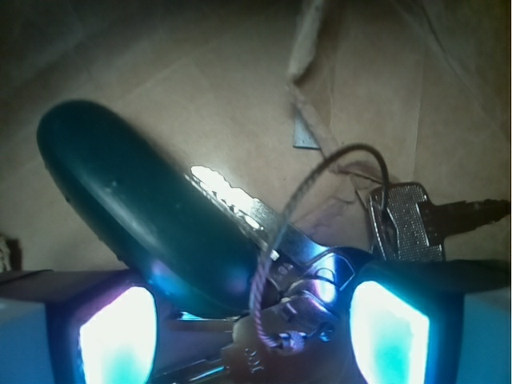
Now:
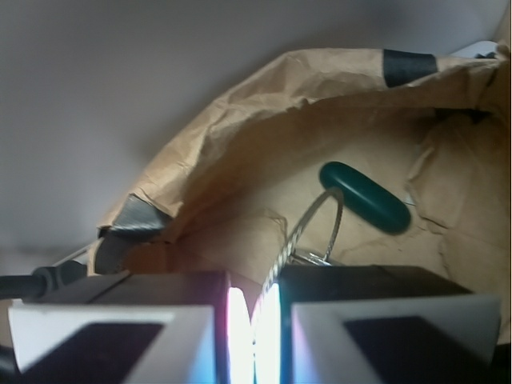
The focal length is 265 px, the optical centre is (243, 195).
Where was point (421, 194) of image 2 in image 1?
[326, 121]
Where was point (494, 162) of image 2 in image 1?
[459, 29]
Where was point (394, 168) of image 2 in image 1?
[257, 72]
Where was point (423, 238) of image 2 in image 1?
[350, 222]
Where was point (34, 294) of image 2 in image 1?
out of view
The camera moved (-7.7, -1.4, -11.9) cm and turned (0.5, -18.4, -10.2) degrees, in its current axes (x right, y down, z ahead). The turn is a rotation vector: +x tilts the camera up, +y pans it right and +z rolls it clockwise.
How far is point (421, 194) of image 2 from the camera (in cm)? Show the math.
Match in image 1: (326, 121)
Lens distortion: too large to triangulate
Depth ≈ 18.6 cm
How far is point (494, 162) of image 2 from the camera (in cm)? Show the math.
Match in image 1: (459, 29)
Lens distortion: too large to triangulate
Depth ≈ 16.7 cm
